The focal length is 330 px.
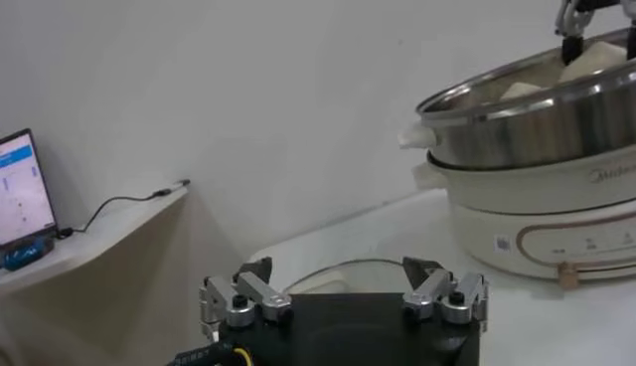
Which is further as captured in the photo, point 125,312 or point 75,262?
point 125,312

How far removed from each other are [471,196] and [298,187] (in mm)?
429

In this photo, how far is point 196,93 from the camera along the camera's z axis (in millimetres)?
703

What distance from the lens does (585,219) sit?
316 mm

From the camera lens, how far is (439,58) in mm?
662

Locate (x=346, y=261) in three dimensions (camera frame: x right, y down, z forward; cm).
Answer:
(4.5, 13.4, 58.3)

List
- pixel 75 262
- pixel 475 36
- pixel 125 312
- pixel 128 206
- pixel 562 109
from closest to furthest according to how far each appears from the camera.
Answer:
1. pixel 562 109
2. pixel 75 262
3. pixel 475 36
4. pixel 128 206
5. pixel 125 312

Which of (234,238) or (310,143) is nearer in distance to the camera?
(310,143)

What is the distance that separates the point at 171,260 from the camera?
817 millimetres

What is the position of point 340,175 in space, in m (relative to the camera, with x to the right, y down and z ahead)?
(0.043, -0.024, 0.742)

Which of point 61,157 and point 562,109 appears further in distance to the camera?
point 61,157

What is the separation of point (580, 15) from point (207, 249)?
81.6 centimetres

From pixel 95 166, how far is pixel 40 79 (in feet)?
0.701

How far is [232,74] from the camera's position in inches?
27.10

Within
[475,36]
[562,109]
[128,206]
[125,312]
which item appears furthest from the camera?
[125,312]

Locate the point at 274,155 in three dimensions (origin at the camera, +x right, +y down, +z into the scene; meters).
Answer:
(-0.104, -0.068, 0.734)

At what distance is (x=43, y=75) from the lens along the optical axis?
0.706 meters

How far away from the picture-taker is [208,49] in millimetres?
676

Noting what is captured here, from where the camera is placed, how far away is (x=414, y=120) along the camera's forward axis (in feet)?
2.300

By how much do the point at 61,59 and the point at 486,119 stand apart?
2.752ft

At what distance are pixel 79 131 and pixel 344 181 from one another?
0.614 m

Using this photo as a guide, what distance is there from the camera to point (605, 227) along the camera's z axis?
1.023 feet

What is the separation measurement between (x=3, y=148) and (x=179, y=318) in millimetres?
571
